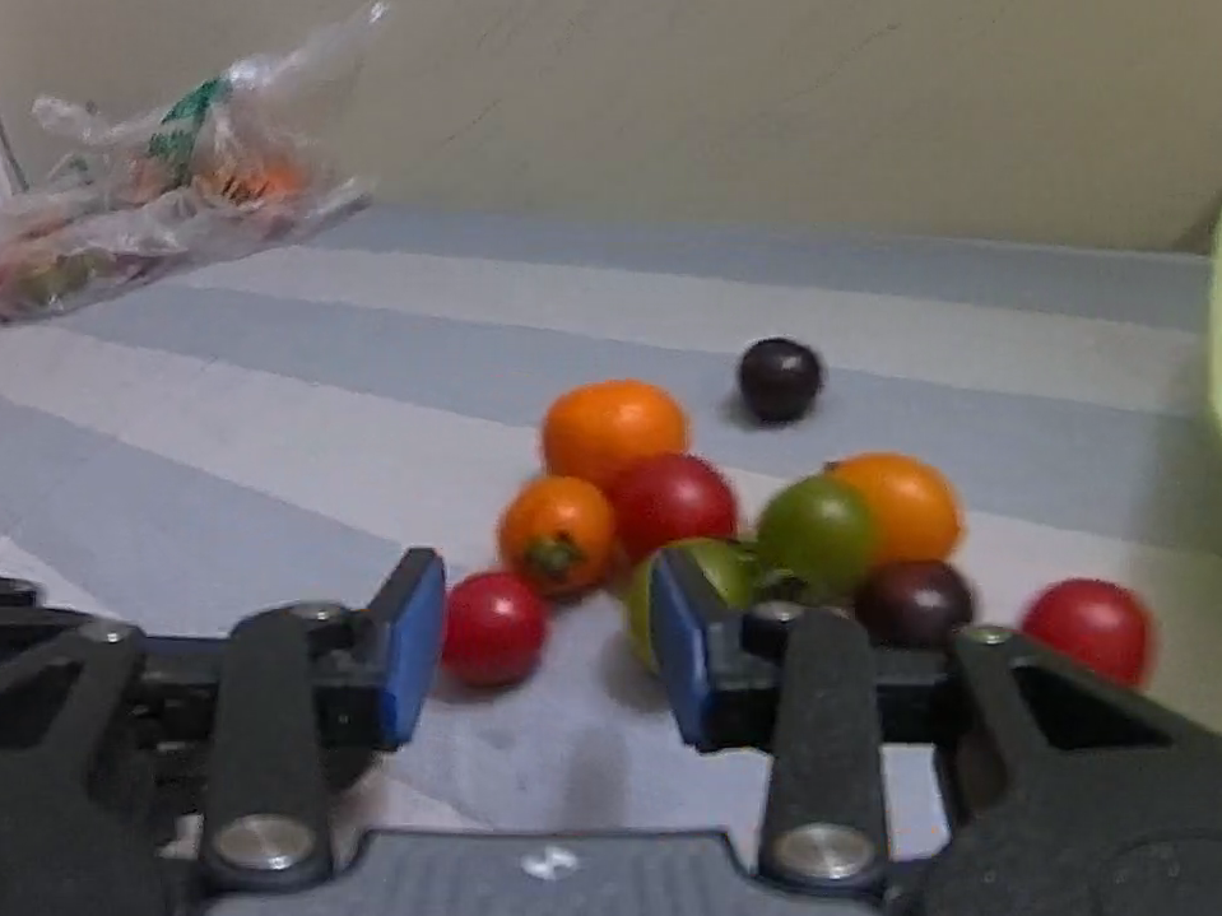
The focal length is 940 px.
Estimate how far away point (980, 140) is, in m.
0.351
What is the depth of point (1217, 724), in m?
0.139
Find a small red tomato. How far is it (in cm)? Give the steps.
Location: (492, 626)
Endpoints: (491, 691), (502, 571)
Apparent span = √((502 − 491)² + (691 − 571)²) = 121 px
True span ≈ 2.7 cm
Depth = focal length × true span / apparent span = 940 × 2.7 / 121 = 21.0 cm
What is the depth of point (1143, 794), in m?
0.053
